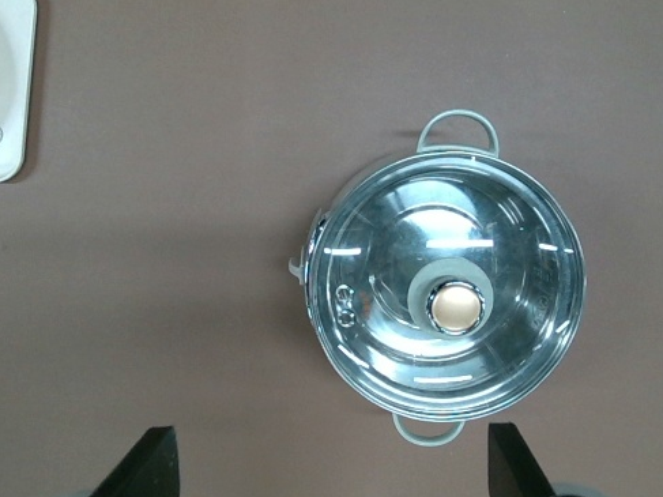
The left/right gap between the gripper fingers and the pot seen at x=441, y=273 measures 7.1 centimeters to the right.
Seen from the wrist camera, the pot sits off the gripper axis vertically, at 0.6 centimeters up.
